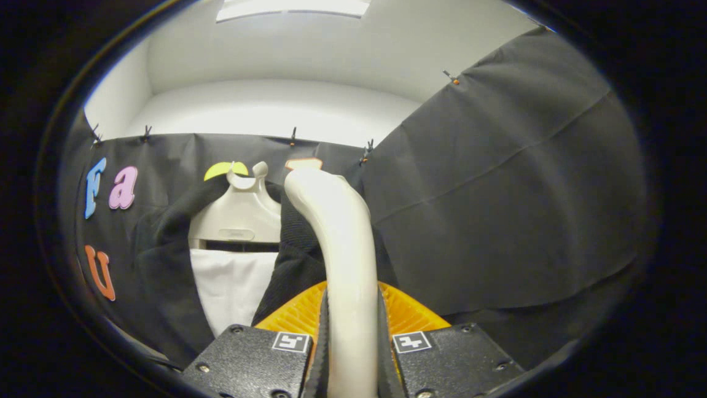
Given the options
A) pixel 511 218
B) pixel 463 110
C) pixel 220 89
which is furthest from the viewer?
pixel 220 89

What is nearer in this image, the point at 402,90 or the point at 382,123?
the point at 382,123

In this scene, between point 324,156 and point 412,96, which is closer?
point 324,156

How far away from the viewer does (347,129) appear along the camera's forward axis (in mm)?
1092

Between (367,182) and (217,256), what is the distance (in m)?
0.77

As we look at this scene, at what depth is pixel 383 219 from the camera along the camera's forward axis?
747mm

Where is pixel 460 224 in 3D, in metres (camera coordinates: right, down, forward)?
(0.264, 0.071, 0.435)

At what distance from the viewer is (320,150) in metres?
0.93

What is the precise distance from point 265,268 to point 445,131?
56.9 centimetres

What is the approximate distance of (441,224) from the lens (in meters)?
0.49

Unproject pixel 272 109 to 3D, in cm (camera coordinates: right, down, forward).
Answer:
(-48.0, -61.3, 98.4)

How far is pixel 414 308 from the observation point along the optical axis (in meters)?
0.09

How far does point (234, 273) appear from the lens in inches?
6.87

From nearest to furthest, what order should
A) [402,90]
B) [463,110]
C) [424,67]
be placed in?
[463,110]
[424,67]
[402,90]

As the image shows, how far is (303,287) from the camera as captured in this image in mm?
176

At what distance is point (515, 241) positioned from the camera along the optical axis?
296 mm

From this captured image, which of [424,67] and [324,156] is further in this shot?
[424,67]

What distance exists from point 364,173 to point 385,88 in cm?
106.9

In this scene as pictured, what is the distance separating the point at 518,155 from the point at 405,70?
4.597ft

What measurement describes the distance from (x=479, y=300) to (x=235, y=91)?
1.68 meters

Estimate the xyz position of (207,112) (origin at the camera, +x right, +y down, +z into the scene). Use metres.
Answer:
(-0.865, -0.599, 0.810)

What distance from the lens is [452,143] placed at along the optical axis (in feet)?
1.56

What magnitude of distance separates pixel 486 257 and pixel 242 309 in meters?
0.47
